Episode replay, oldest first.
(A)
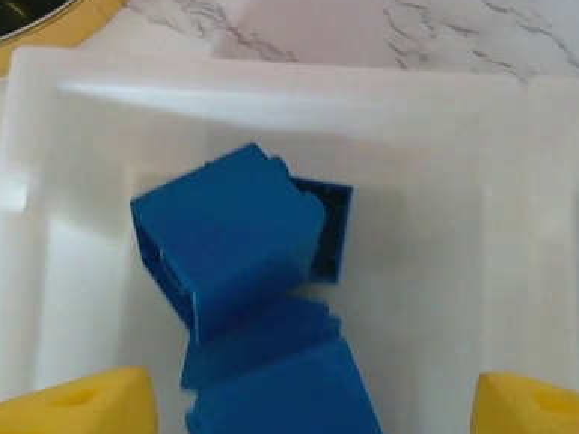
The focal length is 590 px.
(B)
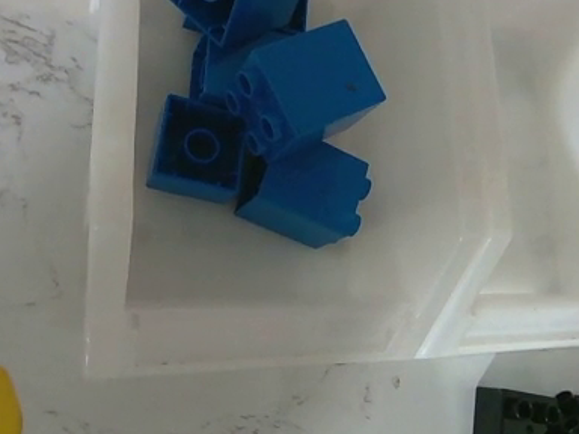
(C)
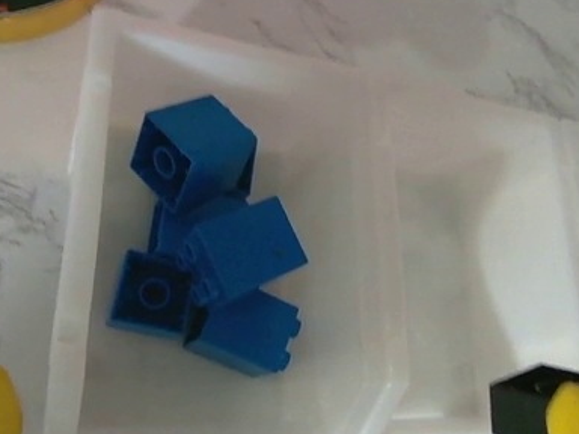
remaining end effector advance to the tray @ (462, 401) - 17.3 cm.
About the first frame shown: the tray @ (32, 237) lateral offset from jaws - 6.3 cm left.
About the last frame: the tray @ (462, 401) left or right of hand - Right.
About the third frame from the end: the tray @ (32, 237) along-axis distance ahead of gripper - 4.2 cm.
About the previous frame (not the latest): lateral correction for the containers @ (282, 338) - Left.
